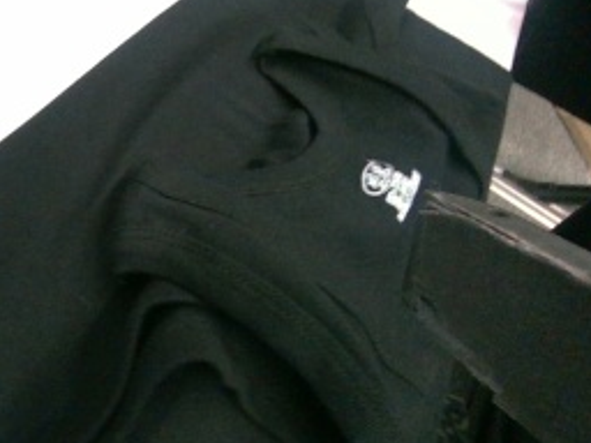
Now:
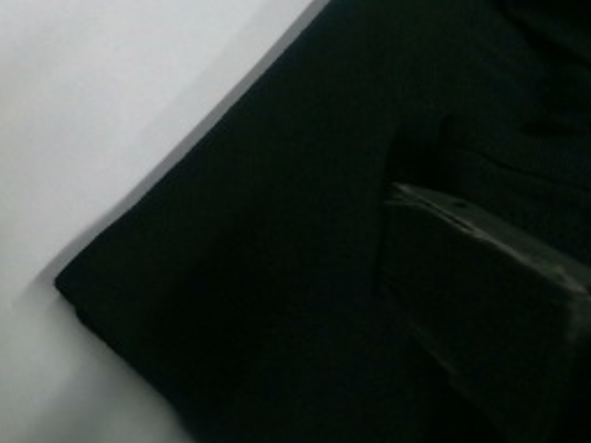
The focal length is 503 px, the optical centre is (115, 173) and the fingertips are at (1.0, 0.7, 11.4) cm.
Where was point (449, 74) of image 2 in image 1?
[192, 125]
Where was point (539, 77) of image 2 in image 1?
[275, 121]
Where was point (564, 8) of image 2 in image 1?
[303, 64]
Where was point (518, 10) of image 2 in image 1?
[268, 68]
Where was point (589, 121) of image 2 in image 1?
[287, 156]
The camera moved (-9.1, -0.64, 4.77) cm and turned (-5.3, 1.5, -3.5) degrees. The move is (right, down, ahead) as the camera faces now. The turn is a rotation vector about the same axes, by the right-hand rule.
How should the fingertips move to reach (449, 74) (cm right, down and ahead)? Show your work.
Match in image 1: (192, 125)
Lens distortion: small
With the camera's turn undone = (192, 125) rotated by (5.3, -1.5, 3.5) degrees = (184, 82)
Parallax in x = 184 - 449 = -265 px
Pixels from centre = 184 - 115 = 69 px
Depth = (focal length · move right - pixels from centre · move ahead) / parallax = (503 · (-9.1) - 69 · 4.77) / (-265) = (-4577.3 - 329.13) / (-265) = -4906.43 / (-265) = 18.5 cm
Right of the camera = (x - centre x) · depth / focal length = (449 - 115) · 18.5 / 503 = 12.3 cm
Down from the camera = (y - centre y) · depth / focal length = (74 - 173) · 18.5 / 503 = -3.6 cm
Offset = (right, down, depth) - fingertips = (12.3, -3.6, 18.5) - (1.0, 0.7, 11.4) = (11.3, -4.3, 7.1) cm
Between the fingers? no
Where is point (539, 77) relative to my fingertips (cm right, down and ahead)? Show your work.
Match in image 1: (275, 121)
Lens distortion: small
With the camera's turn undone = (275, 121) rotated by (5.3, -1.5, 3.5) degrees = (267, 84)
Parallax in x = 267 - 539 = -272 px
Pixels from centre = 267 - 115 = 152 px
Depth = (focal length · move right - pixels from centre · move ahead) / parallax = (503 · (-9.1) - 152 · 4.77) / (-272) = (-4577.3 - 725.04) / (-272) = -5302.34 / (-272) = 19.5 cm
Right of the camera ≈ 16.6 cm
Down from the camera ≈ -3.8 cm
Offset = (right, down, depth) - fingertips = (16.6, -3.8, 19.5) - (1.0, 0.7, 11.4) = (15.6, -4.5, 8.1) cm
Between the fingers? no
